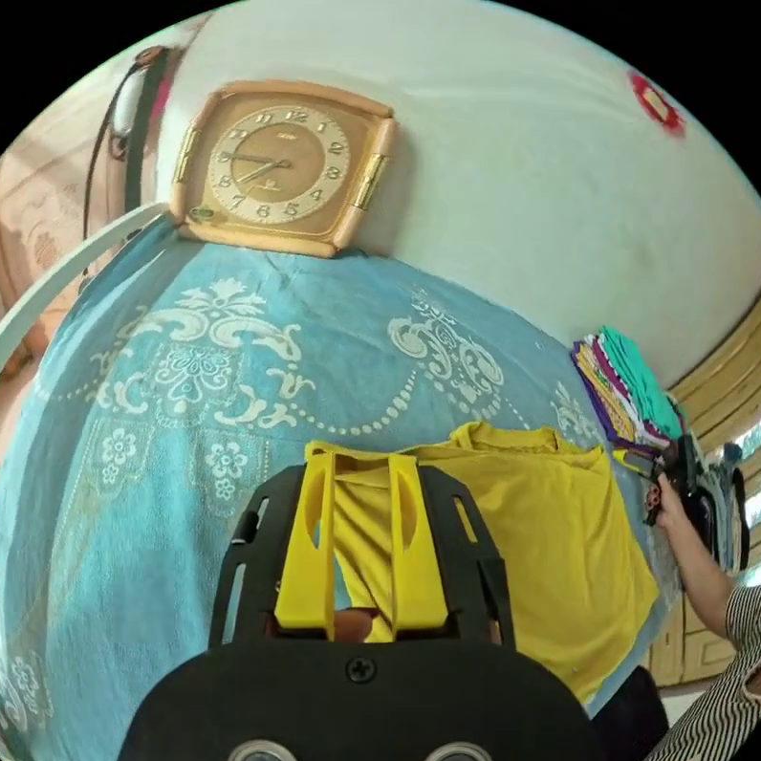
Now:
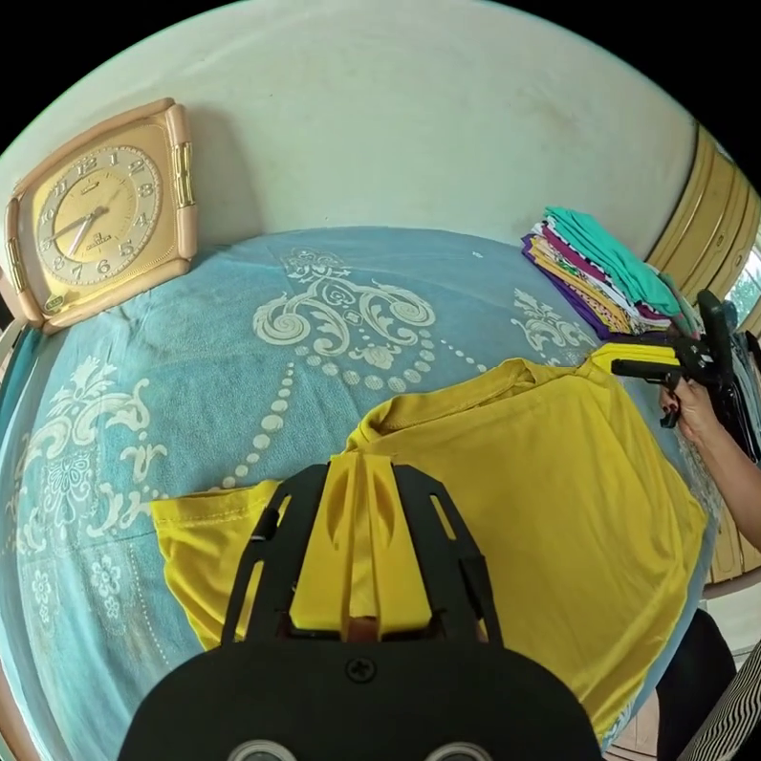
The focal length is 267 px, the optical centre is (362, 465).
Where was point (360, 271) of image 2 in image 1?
[461, 325]
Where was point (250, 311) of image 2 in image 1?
[386, 318]
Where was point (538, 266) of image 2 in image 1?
[579, 368]
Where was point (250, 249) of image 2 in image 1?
[382, 266]
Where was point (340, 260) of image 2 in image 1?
[449, 310]
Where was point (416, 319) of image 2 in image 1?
[492, 377]
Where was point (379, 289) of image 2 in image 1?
[472, 344]
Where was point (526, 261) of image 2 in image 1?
[570, 362]
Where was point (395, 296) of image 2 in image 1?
[481, 355]
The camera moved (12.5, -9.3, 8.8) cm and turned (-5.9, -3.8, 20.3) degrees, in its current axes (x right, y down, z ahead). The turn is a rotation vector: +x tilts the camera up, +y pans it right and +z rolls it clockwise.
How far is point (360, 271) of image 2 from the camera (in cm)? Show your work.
Match in image 1: (461, 325)
Lens distortion: too large to triangulate
Depth: about 38.7 cm
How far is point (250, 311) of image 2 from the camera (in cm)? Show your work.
Match in image 1: (386, 318)
Lens distortion: too large to triangulate
Depth: about 32.0 cm
